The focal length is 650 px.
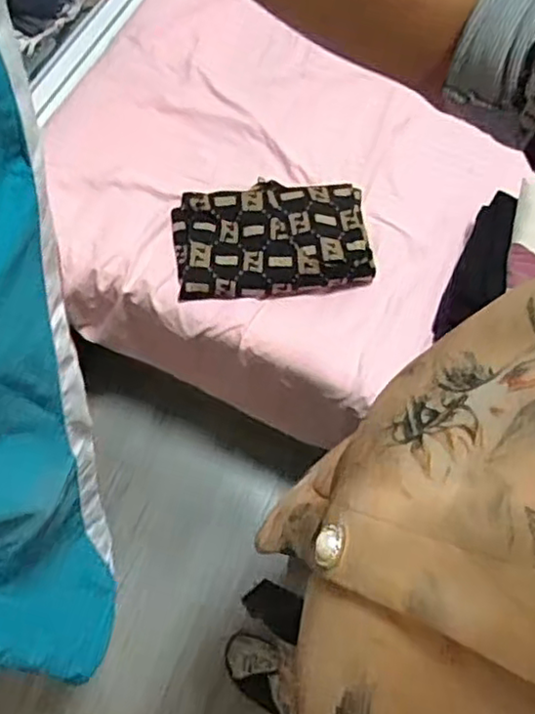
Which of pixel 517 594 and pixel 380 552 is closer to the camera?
pixel 517 594

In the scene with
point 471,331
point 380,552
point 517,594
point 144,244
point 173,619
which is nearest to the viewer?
point 517,594

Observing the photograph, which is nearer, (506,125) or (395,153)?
(506,125)

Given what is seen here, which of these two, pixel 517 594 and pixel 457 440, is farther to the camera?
pixel 457 440

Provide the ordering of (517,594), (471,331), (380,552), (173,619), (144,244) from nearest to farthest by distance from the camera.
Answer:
(517,594) < (380,552) < (471,331) < (144,244) < (173,619)

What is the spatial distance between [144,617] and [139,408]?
0.41 m

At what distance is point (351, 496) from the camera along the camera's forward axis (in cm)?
32.1

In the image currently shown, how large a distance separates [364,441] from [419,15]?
224 mm

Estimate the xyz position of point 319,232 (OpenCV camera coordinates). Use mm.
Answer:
(77, -187, 952)

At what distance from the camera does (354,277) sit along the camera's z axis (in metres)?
0.96

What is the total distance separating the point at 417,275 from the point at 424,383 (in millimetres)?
730

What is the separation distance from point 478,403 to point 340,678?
0.426 ft

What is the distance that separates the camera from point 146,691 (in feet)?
4.30

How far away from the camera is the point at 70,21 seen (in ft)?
3.75

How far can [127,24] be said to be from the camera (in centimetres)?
106.9

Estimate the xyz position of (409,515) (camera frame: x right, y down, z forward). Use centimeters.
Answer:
(5.9, 6.5, 28.1)

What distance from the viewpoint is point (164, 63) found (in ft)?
3.75

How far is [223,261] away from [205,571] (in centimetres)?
72.2

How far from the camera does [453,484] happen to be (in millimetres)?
276

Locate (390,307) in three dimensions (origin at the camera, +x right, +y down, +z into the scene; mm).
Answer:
(191, -81, 1013)

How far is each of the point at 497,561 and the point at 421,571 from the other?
3.4 centimetres

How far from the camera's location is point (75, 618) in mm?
729

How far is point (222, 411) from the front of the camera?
4.728 ft
